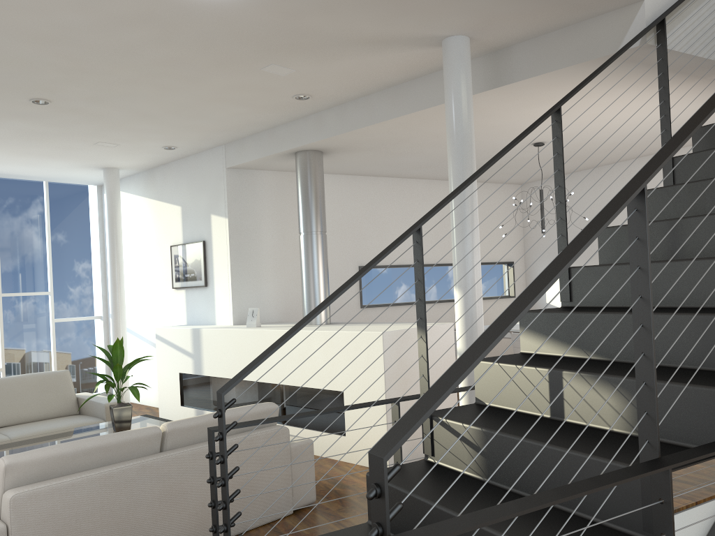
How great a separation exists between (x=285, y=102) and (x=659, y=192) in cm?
251

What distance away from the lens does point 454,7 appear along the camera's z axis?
2.88m

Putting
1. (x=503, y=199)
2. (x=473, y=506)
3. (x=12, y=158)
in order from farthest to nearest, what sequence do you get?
1. (x=503, y=199)
2. (x=12, y=158)
3. (x=473, y=506)

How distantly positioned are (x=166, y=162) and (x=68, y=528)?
13.9ft

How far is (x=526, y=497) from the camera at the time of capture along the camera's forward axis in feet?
3.87

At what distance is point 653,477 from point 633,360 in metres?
0.72

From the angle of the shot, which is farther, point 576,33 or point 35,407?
point 35,407

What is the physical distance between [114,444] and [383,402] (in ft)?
3.79

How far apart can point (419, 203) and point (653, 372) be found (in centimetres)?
505

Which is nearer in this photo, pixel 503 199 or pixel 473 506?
pixel 473 506

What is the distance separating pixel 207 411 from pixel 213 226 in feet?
5.28

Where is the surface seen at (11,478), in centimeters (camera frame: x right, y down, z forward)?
(-127, 71, 227)

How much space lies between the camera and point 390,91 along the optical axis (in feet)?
13.2

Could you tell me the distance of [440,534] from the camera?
1.02 meters

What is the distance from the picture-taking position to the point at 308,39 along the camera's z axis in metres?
3.17

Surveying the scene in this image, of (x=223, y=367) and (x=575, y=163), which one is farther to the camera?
(x=575, y=163)

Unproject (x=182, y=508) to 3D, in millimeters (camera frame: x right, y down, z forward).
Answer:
(-753, 966, 2666)

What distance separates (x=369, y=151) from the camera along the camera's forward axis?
493cm

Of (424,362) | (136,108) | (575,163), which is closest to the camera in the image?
(424,362)

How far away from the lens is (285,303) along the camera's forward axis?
219 inches

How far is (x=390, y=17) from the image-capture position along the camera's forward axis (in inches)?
117

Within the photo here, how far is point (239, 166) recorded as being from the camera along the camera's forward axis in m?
5.28

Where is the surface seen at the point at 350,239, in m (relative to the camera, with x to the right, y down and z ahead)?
(-0.06, -0.43, 5.93)
